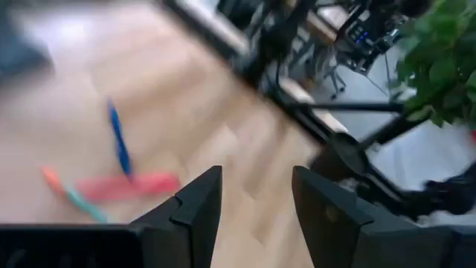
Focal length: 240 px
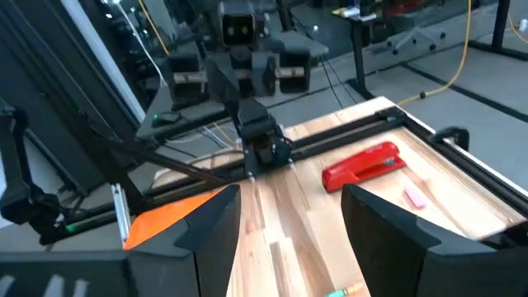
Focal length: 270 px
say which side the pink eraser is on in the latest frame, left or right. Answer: right
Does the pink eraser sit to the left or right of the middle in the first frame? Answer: left
